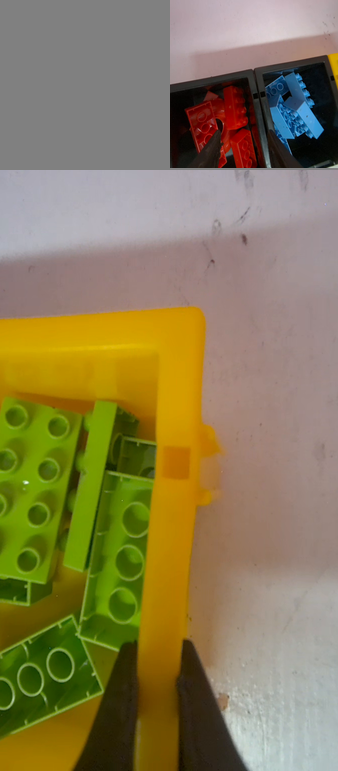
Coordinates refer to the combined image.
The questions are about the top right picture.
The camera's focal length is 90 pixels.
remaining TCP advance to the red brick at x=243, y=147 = 3.1 cm.
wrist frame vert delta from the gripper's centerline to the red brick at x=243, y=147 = 6.7 cm down.
